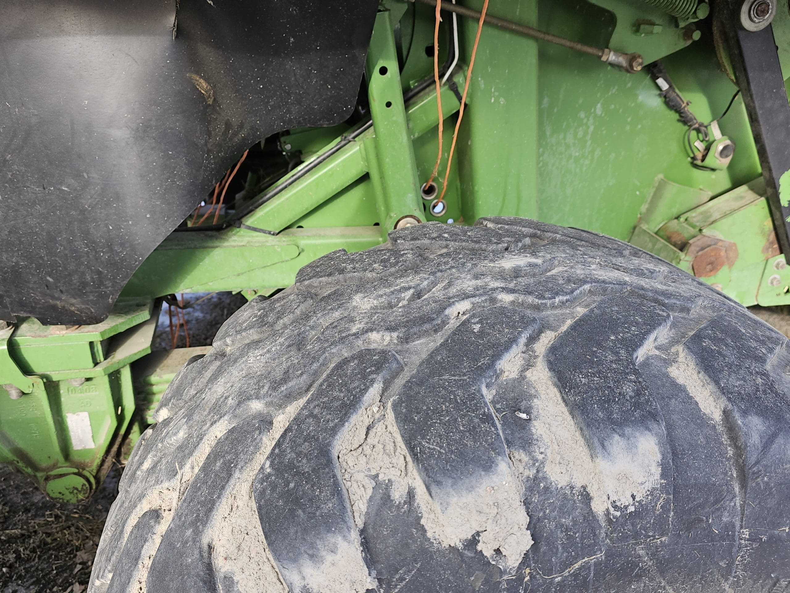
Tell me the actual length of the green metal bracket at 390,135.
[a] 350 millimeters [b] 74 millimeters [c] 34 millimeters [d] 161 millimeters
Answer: a
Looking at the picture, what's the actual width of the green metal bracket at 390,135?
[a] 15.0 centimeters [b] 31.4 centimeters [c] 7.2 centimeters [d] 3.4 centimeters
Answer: c
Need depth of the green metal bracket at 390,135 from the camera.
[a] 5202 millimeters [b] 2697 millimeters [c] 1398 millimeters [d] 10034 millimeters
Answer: c
